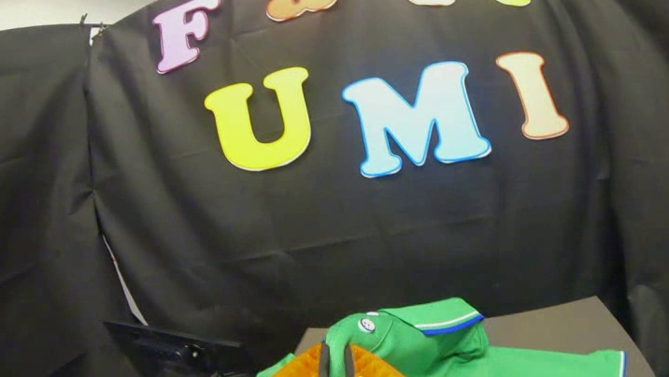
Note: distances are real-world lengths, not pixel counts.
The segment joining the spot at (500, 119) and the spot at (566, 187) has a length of 302 mm.
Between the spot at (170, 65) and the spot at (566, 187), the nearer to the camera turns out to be the spot at (566, 187).
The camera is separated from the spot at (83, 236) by 724 mm.
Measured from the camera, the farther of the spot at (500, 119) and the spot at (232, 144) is the spot at (232, 144).
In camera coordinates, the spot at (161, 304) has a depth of 846 mm.
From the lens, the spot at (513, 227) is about 751 mm away.
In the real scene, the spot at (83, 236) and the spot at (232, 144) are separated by 604 mm, point to point.
